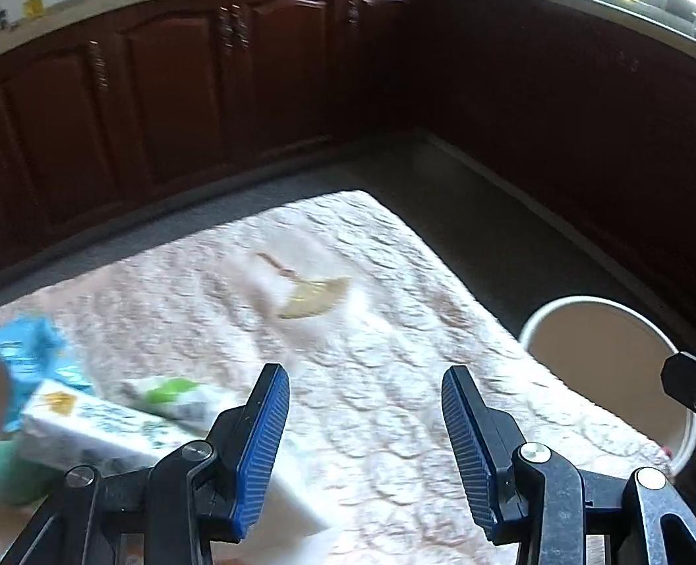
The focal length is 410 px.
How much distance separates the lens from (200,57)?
1038mm

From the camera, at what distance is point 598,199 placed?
3.542 ft

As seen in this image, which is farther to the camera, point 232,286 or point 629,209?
point 629,209

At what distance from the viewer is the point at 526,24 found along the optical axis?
1008 mm

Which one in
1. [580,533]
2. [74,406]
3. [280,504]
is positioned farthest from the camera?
[74,406]

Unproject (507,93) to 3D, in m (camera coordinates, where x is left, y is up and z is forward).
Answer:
(-0.545, 0.657, 1.220)

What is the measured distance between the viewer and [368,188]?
1.446 m

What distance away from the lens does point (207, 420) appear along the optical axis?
23.0 cm

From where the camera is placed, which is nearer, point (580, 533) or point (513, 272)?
point (580, 533)

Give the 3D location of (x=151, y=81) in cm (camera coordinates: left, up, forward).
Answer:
(59.1, 59.5, 100.6)

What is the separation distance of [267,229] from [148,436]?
0.268m

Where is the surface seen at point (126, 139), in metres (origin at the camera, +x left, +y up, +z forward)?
(0.691, 0.440, 1.074)

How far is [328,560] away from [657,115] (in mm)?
1179

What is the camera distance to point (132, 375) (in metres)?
0.297

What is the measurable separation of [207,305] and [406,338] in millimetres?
178

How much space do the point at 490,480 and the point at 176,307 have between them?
0.336m

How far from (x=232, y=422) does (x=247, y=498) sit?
0.021 metres

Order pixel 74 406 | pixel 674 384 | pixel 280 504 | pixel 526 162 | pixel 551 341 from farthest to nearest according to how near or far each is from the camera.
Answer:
pixel 526 162
pixel 551 341
pixel 74 406
pixel 280 504
pixel 674 384

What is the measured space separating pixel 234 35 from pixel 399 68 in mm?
670

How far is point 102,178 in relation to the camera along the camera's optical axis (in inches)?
43.36

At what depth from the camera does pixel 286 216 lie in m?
0.441

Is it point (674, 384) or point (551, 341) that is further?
point (551, 341)

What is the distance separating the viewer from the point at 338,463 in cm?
25.1
